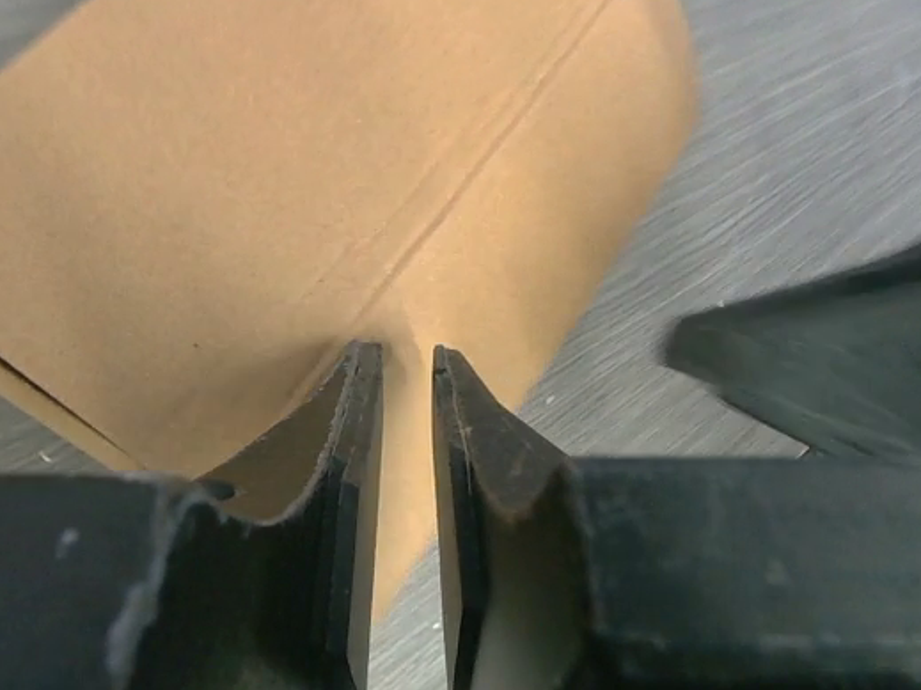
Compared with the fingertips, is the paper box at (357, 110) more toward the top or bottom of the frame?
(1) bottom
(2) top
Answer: 2
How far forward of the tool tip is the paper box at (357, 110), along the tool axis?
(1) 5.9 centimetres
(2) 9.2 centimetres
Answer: 1
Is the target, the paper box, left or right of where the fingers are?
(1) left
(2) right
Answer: 1
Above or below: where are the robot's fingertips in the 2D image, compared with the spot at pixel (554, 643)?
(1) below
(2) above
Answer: 2
